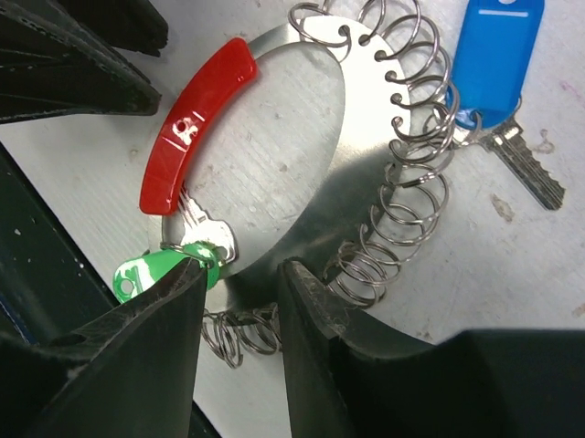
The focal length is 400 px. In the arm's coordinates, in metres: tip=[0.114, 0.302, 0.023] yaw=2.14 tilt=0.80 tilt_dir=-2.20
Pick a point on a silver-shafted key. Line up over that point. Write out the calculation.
Silver-shafted key: at (203, 230)
Where the gripper would land: (256, 255)
Error right in the image ~ -0.025 m
Error up in the image ~ 0.009 m
Image right, in the arm's axes = (cos(yaw), sin(yaw)) = (cos(2.14), sin(2.14)) = (-0.539, 0.842)
Image up, in the arm's axes = (-sin(yaw), cos(yaw)) = (-0.842, -0.539)
Move = error right * image right + error up * image up = -0.025 * (-0.539, 0.842) + 0.009 * (-0.842, -0.539) = (0.006, -0.026) m
Target = tip + move = (0.114, 0.302) + (0.006, -0.026) = (0.120, 0.276) m
Distance to move = sqrt(0.006**2 + (-0.026)**2) = 0.027 m
Lined up before the move (within 0.02 m)? 0.027 >= 0.02, so no
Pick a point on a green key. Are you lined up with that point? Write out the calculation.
Green key: at (141, 271)
Where the gripper would land: (256, 255)
Error right in the image ~ -0.047 m
Error up in the image ~ -0.008 m
Image right, in the arm's axes = (cos(yaw), sin(yaw)) = (cos(2.14), sin(2.14)) = (-0.539, 0.842)
Image up, in the arm's axes = (-sin(yaw), cos(yaw)) = (-0.842, -0.539)
Move = error right * image right + error up * image up = -0.047 * (-0.539, 0.842) + (-0.008) * (-0.842, -0.539) = (0.032, -0.035) m
Target = tip + move = (0.114, 0.302) + (0.032, -0.035) = (0.146, 0.267) m
Distance to move = sqrt(0.032**2 + (-0.035)**2) = 0.047 m
Lined up (within 0.02 m)? 0.047 >= 0.02, so no
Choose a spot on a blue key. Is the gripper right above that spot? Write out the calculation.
Blue key: at (502, 22)
Where the gripper would land: (256, 255)
Error right in the image ~ 0.084 m
Error up in the image ~ 0.083 m
Image right, in the arm's axes = (cos(yaw), sin(yaw)) = (cos(2.14), sin(2.14)) = (-0.539, 0.842)
Image up, in the arm's axes = (-sin(yaw), cos(yaw)) = (-0.842, -0.539)
Move = error right * image right + error up * image up = 0.084 * (-0.539, 0.842) + 0.083 * (-0.842, -0.539) = (-0.115, 0.026) m
Target = tip + move = (0.114, 0.302) + (-0.115, 0.026) = (-0.001, 0.328) m
Distance to move = sqrt((-0.115)**2 + 0.026**2) = 0.118 m
Lined up (within 0.02 m)? 0.118 >= 0.02, so no
